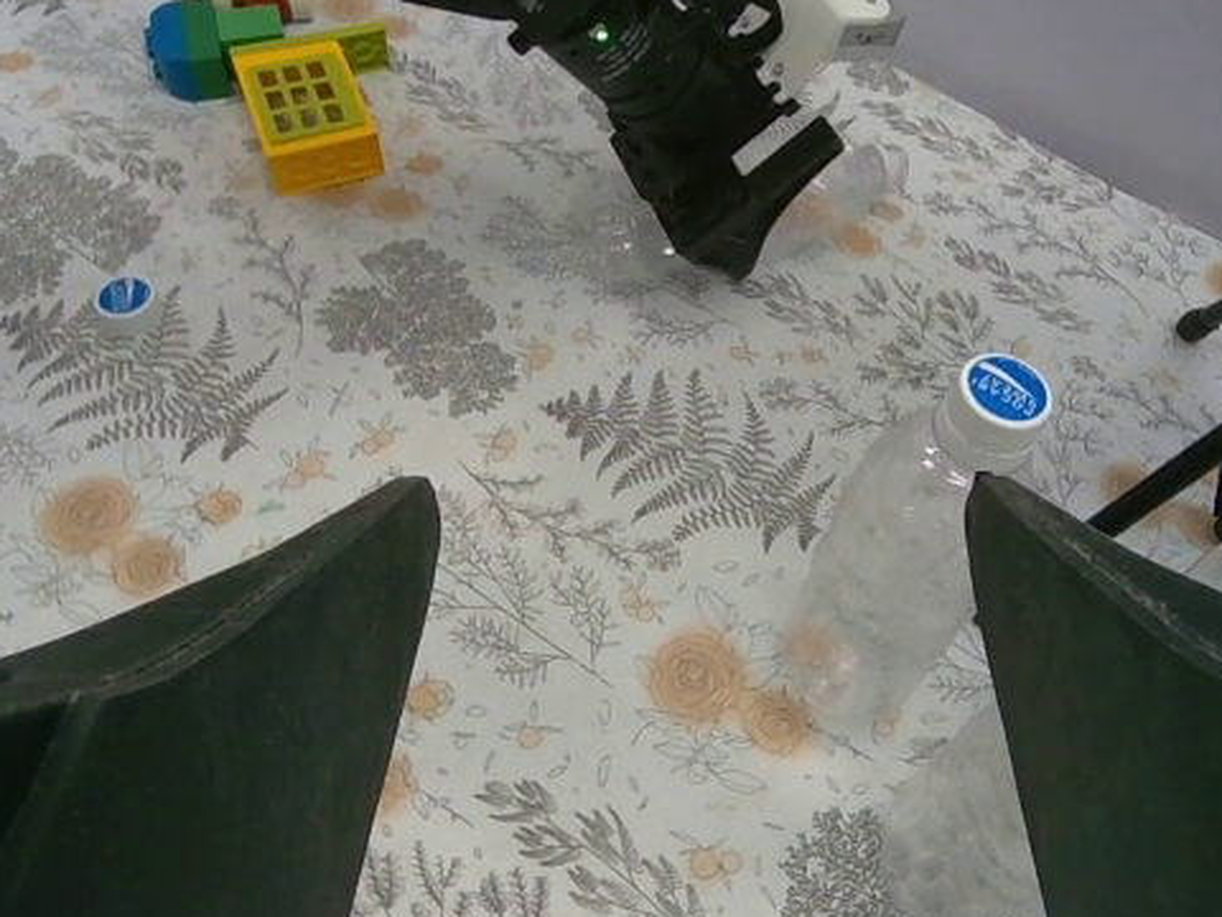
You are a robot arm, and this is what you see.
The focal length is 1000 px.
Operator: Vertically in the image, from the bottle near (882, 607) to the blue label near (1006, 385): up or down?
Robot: up
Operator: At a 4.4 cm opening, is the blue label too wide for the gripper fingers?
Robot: No
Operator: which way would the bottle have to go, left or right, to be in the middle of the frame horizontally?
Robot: left
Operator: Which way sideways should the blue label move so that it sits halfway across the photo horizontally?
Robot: left
